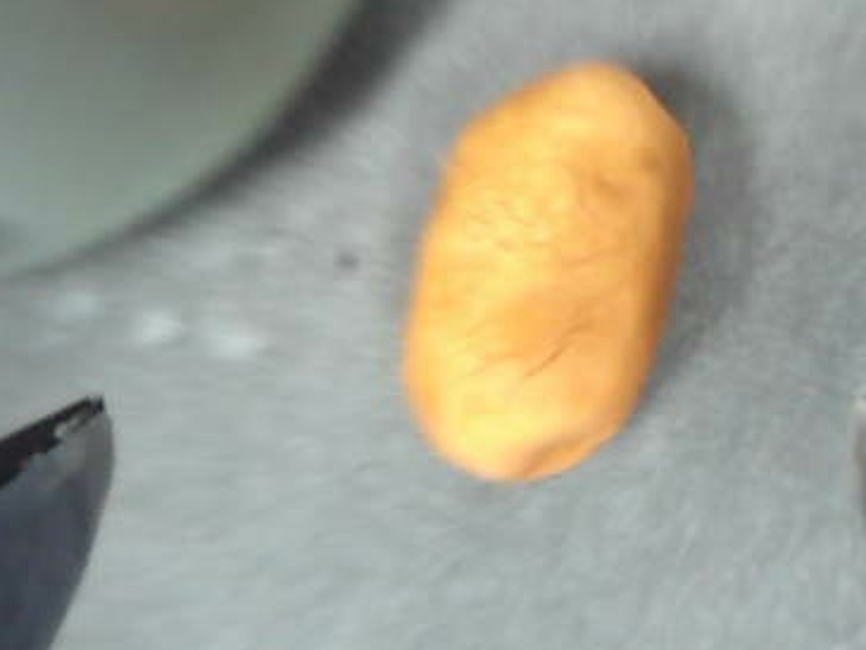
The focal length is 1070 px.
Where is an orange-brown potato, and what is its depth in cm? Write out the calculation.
Location: (550, 241)
Edges: (496, 477), (594, 63)
Apparent size = sqrt((594 - 496)^2 + (477 - 63)^2) = 425 px
True size ≈ 9.0 cm
Distance from the camera = focal length * true size / apparent size = 1070 * 9.0 / 425 = 22.7 cm
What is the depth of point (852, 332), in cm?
24.7
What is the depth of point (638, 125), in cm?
22.3
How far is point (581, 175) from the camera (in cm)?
21.6
